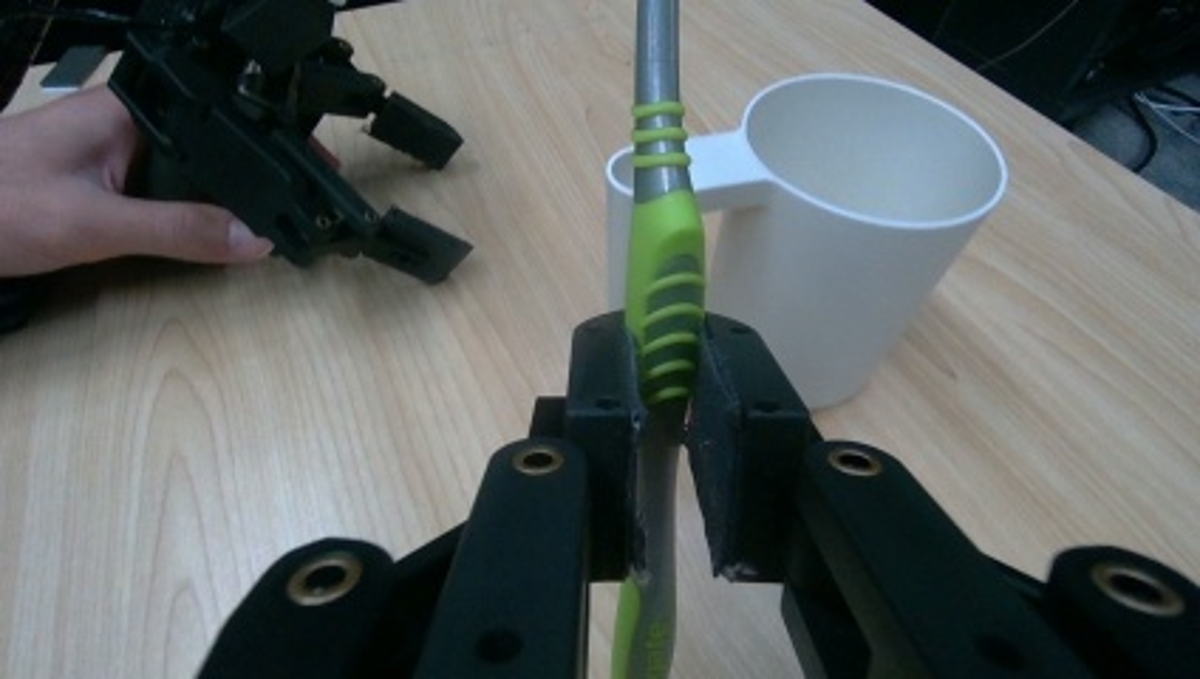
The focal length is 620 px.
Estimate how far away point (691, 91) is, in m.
0.372
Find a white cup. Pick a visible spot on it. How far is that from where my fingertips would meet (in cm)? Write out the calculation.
Where the fingertips would meet: at (647, 375), depth ≈ 11.2 cm
White cup: at (856, 176), depth ≈ 22.0 cm
Forward = object depth - fingertip depth = 22.0 - 11.2 = 10.8 cm
Right of the fingertips ≈ 8.3 cm
Down from the fingertips ≈ -6.5 cm
Distance = √(forward² + right² + down²) = √(10.8² + 8.3² + (-6.5)²) = 15.1 cm
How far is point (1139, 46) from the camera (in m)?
1.317
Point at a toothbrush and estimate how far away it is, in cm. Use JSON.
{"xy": [663, 284], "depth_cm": 9.2}
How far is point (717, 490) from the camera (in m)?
0.082
